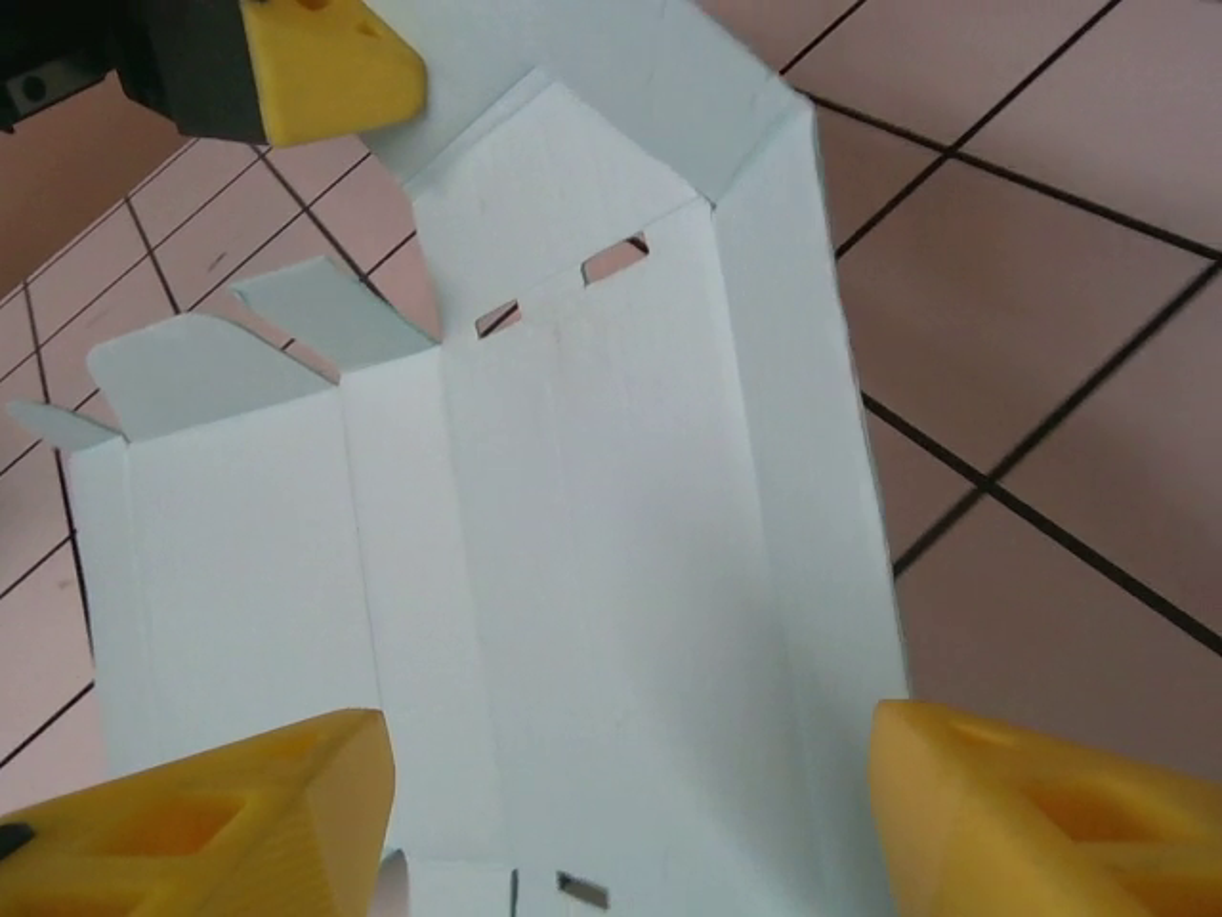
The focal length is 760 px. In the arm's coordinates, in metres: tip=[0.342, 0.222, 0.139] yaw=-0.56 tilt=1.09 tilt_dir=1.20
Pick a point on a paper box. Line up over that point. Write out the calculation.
Paper box: pixel (569, 535)
Where the gripper would land: (758, 831)
Offset right in the picture ≈ -0.033 m
Offset up in the picture ≈ 0.064 m
Picture right, in the arm's axes = (cos(yaw), sin(yaw)) = (cos(-0.56), sin(-0.56)) = (0.847, -0.531)
Picture up, in the arm's axes = (-sin(yaw), cos(yaw)) = (0.531, 0.847)
Move = offset right * picture right + offset up * picture up = -0.033 * (0.847, -0.531) + 0.064 * (0.531, 0.847) = (0.006, 0.072) m
Goal = tip + move = (0.342, 0.222) + (0.006, 0.072) = (0.348, 0.294) m
Length of the move = sqrt(0.006^2 + 0.072^2) = 0.072 m
Lined up before moving (within 0.02 m)? 0.072 >= 0.02, so no
